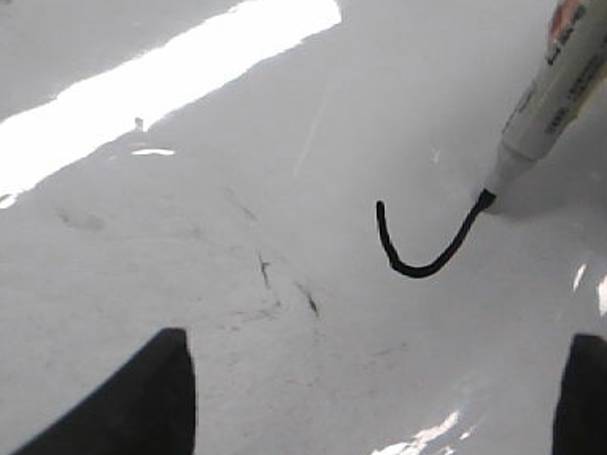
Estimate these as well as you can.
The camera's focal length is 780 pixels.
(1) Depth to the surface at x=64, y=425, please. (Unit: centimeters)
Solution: 8.9cm
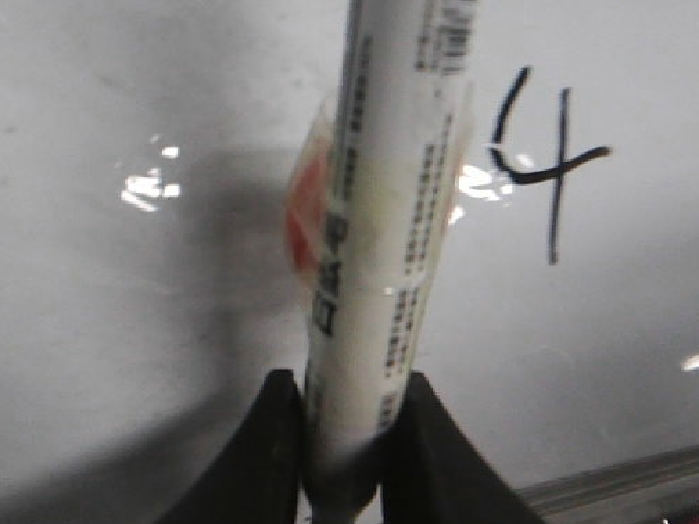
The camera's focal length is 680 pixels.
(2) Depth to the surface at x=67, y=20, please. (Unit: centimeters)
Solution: 10.8cm
